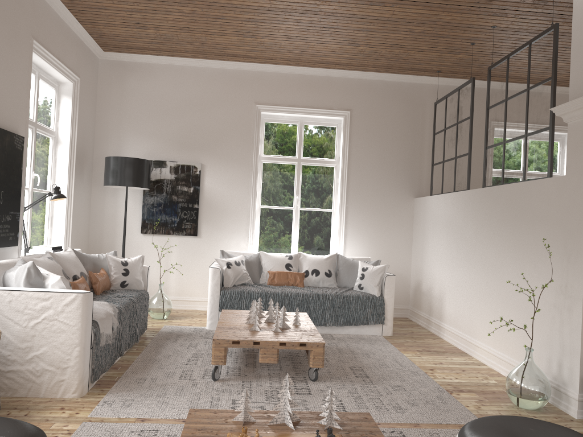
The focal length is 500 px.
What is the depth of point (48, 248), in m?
4.986
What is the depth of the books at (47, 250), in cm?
500.9
